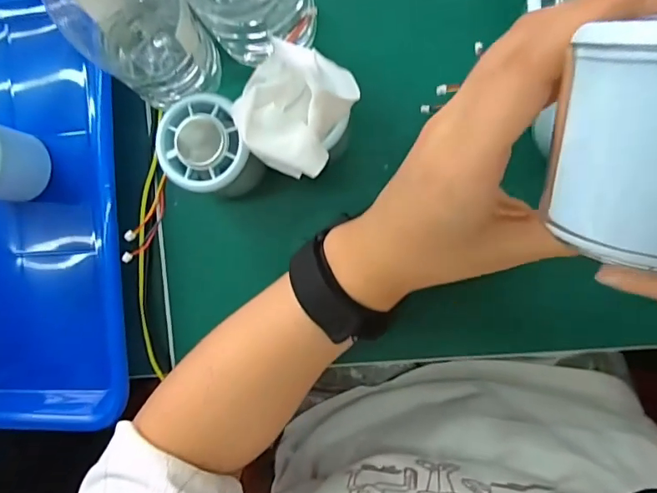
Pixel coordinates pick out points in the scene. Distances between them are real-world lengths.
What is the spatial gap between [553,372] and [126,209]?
1.226 ft

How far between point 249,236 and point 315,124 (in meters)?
0.11

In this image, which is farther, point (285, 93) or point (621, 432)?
point (621, 432)

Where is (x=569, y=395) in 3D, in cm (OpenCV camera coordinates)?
(20.3, 12.6, 41.0)

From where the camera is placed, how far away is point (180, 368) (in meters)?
0.29

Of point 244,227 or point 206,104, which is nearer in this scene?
point 206,104

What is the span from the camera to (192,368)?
0.935 ft

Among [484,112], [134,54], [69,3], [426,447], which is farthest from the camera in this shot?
[426,447]

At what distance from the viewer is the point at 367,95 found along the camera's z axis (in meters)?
0.34

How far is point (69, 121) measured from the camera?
0.34 meters

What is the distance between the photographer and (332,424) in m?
0.43

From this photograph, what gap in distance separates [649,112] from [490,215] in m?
0.07

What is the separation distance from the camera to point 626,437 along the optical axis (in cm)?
39.6

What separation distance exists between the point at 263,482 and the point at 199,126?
345 millimetres

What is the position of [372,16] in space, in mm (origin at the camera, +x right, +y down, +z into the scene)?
(29, -155, 320)

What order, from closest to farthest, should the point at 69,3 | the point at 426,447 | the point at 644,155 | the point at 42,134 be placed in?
the point at 644,155
the point at 69,3
the point at 42,134
the point at 426,447

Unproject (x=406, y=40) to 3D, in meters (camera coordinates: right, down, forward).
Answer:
(0.054, -0.144, 0.333)

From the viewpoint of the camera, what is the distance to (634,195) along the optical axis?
0.417ft

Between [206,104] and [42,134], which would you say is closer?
[206,104]

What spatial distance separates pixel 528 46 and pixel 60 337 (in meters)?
0.53

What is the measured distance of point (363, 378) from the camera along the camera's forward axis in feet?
1.45

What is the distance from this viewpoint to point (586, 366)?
0.43 meters

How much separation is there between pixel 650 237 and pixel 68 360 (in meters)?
0.56
